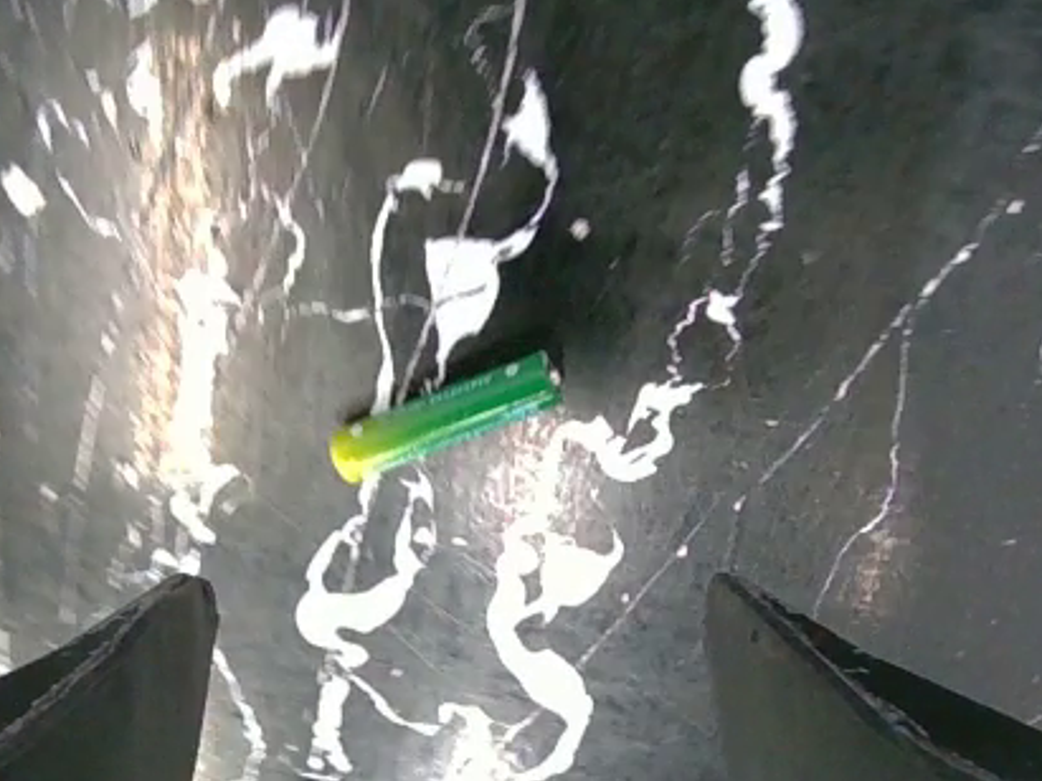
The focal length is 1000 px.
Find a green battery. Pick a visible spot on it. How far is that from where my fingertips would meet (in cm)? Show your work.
Where the fingertips would meet: at (462, 602), depth ≈ 14.9 cm
Green battery: at (442, 417), depth ≈ 17.8 cm
Ahead = object depth - fingertip depth = 17.8 - 14.9 = 2.9 cm
Right of the fingertips ≈ -0.4 cm
Down from the fingertips ≈ -2.9 cm
Distance = sqrt(ahead^2 + right^2 + down^2) = sqrt(2.9^2 + (-0.4)^2 + (-2.9)^2) = 4.1 cm
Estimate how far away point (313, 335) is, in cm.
18.3
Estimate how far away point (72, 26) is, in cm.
16.3
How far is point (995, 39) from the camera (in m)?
0.152
